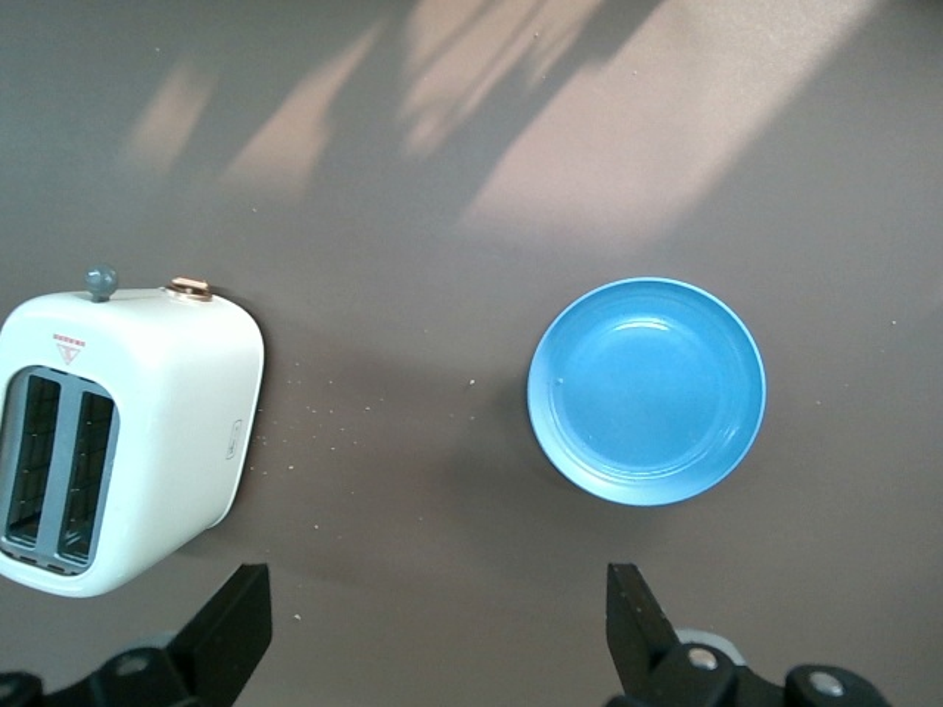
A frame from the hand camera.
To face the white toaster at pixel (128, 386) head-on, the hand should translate 9.0 inches left and 0.9 inches up.
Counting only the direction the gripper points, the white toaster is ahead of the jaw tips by 8.9 inches.
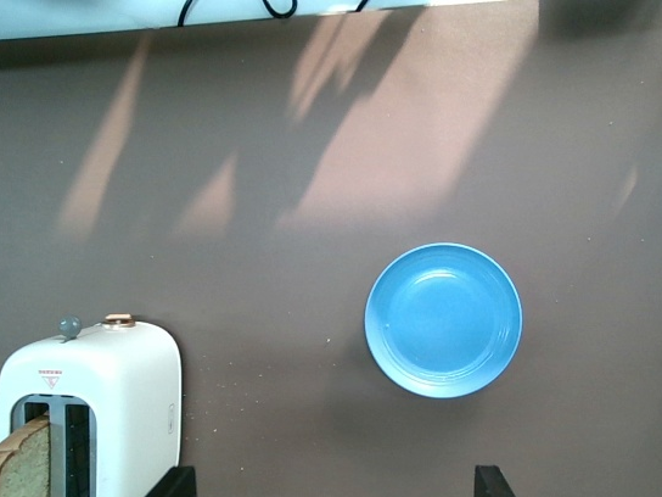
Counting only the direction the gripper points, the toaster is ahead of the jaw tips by 12.0 inches.
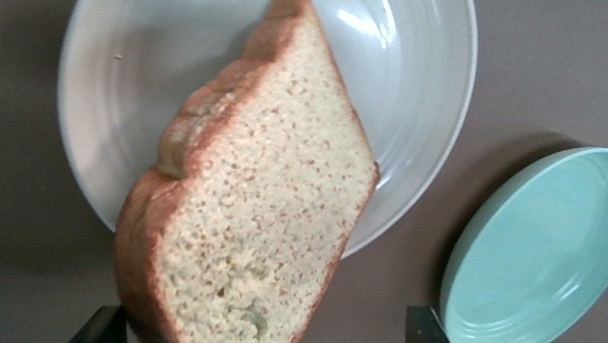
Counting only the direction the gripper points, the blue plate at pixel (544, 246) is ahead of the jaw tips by 9.2 inches.
